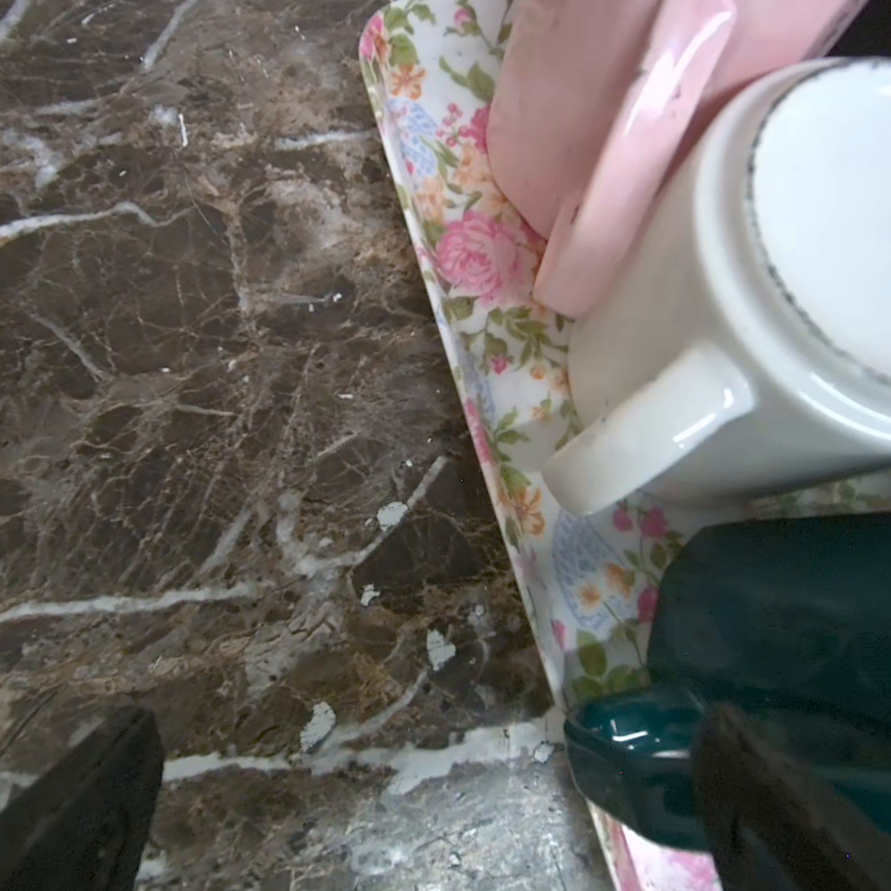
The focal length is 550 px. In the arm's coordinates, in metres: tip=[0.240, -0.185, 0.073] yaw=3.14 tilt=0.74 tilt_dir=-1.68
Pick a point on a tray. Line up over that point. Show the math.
Tray: at (590, 565)
Spot straight below the gripper: (395, 684)
Offset right in the picture: about 0.060 m
Offset up in the picture: about 0.030 m
Picture right, in the arm's axes = (cos(yaw), sin(yaw)) = (cos(3.14), sin(3.14)) = (-1.000, 0.002)
Picture up, in the arm's axes = (-sin(yaw), cos(yaw)) = (-0.002, -1.000)
Move = offset right * picture right + offset up * picture up = 0.060 * (-1.000, 0.002) + 0.030 * (-0.002, -1.000) = (-0.060, -0.030) m
New position = tip + move = (0.240, -0.185) + (-0.060, -0.030) = (0.180, -0.215) m
Distance to move = sqrt((-0.060)^2 + (-0.030)^2) = 0.067 m
Lined up before moving (within 0.02 m)? 0.067 >= 0.02, so no
